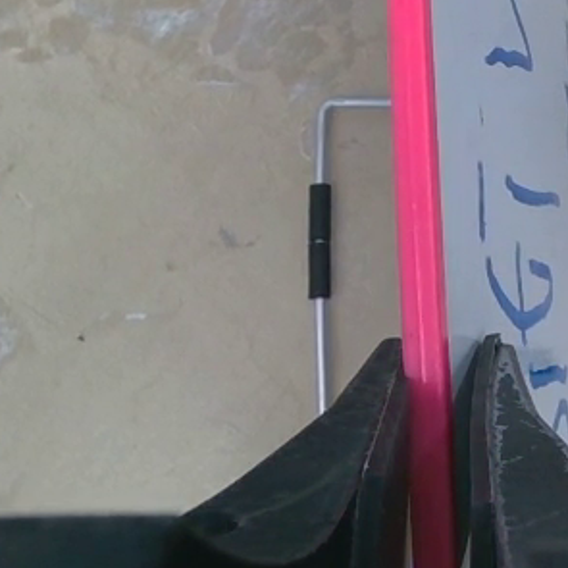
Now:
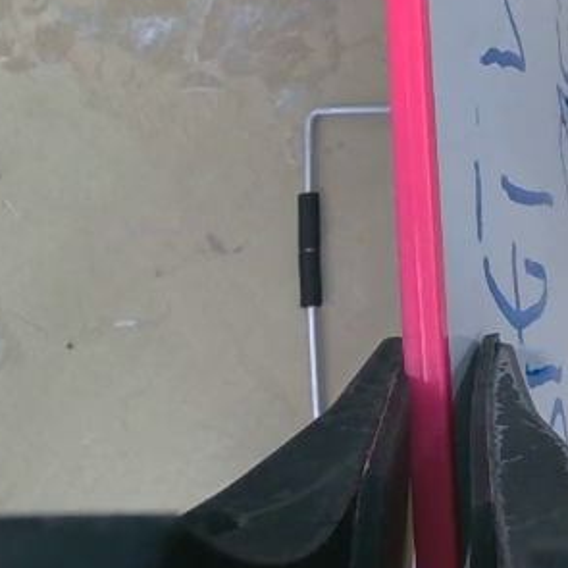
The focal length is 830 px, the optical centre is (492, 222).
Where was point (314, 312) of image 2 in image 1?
[323, 305]
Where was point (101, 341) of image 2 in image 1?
[112, 334]
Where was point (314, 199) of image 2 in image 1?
[326, 190]
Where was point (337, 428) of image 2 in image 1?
on the gripper
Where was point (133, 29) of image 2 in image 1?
[148, 22]
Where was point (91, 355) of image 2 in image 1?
[102, 347]
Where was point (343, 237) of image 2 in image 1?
[355, 233]
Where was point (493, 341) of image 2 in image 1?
on the gripper
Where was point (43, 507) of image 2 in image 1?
[52, 498]
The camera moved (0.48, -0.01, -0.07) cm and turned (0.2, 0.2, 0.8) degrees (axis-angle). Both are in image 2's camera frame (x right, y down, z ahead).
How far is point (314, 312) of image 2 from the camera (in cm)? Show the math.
In image 1: (323, 305)
Lens distortion: small
With the camera's turn undone = (323, 305) rotated by (-0.2, -0.2, -0.8) degrees = (321, 310)
Parallax in x = 321 - 314 = 7 px, too small to triangulate
Estimated depth: about 38.5 cm
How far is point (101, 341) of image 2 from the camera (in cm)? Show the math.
In image 1: (112, 334)
Lens distortion: small
With the camera's turn undone = (112, 334) rotated by (-0.2, -0.2, -0.8) degrees = (110, 342)
Parallax in x = 110 - 101 = 9 px, too small to triangulate
Estimated depth: about 37.2 cm
